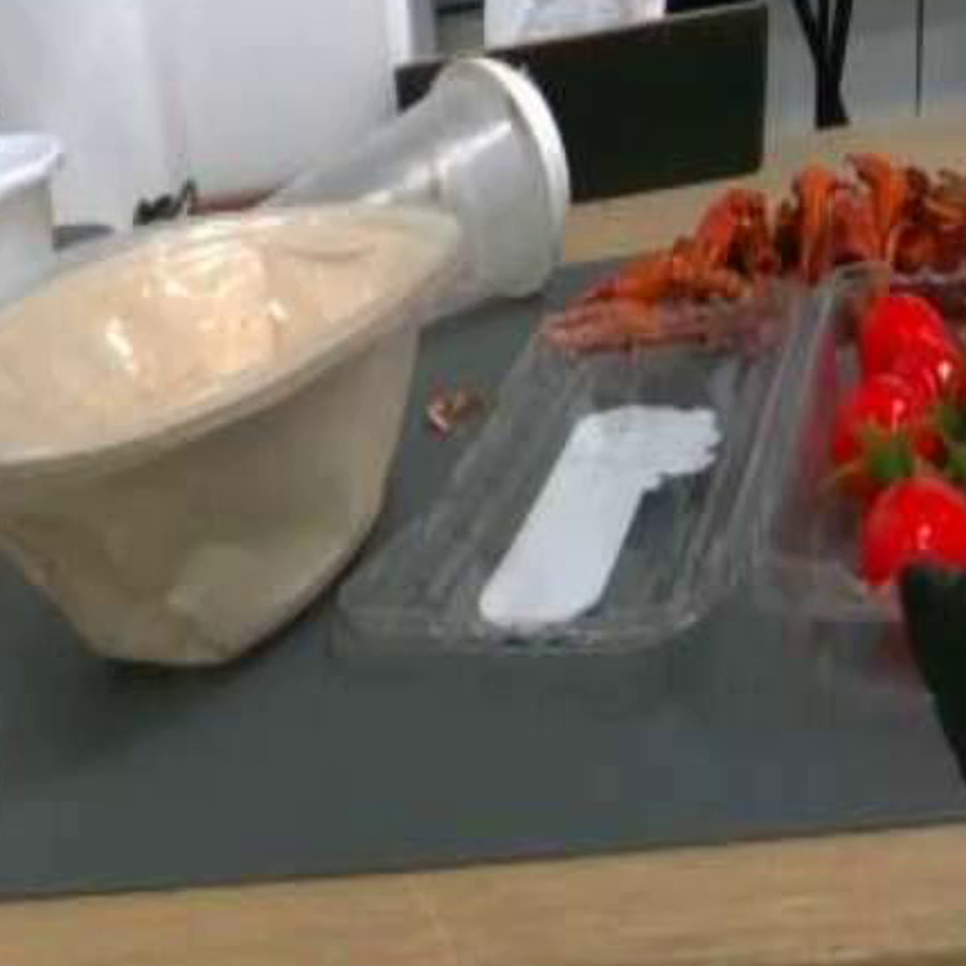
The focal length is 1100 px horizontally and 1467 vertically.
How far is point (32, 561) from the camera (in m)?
0.272
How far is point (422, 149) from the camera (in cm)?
48.0
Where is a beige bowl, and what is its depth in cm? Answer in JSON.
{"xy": [165, 426], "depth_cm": 23.2}
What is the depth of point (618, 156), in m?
0.686
